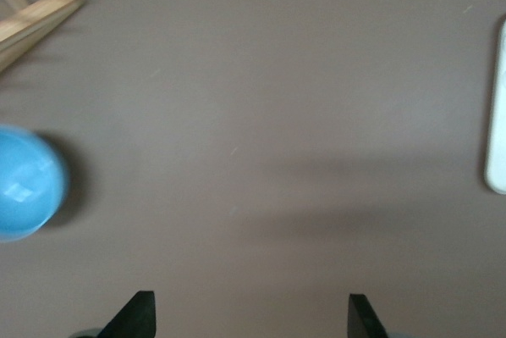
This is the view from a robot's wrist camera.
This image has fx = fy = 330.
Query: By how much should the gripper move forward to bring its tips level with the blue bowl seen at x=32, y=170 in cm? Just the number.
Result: 27.8
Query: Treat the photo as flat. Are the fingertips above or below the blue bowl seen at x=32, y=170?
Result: below
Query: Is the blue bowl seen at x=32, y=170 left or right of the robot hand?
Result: left
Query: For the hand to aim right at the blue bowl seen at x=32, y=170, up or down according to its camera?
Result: up
